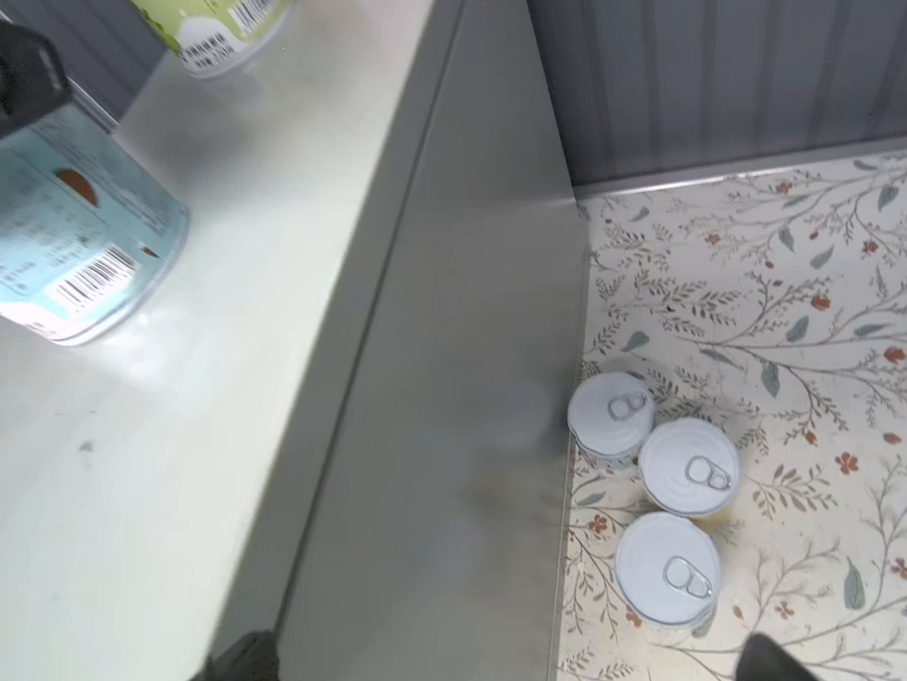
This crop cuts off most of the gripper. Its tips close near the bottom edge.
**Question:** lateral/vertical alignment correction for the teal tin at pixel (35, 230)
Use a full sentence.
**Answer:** The lateral and vertical move bringing the gripper in line with the teal tin at pixel (35, 230) is 0.154 m left and 0.060 m up.

